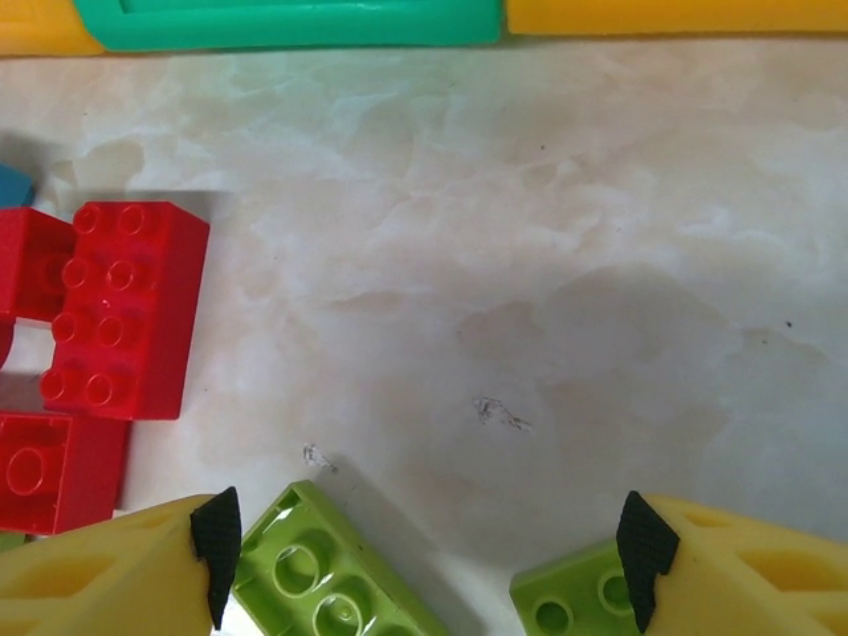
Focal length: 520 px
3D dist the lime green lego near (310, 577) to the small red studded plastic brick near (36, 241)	123 mm
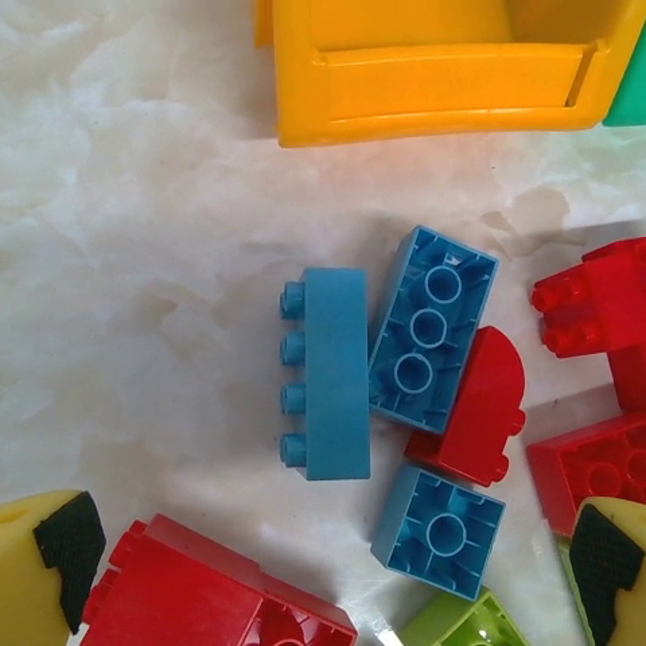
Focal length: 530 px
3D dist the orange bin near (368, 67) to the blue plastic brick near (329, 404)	104 mm
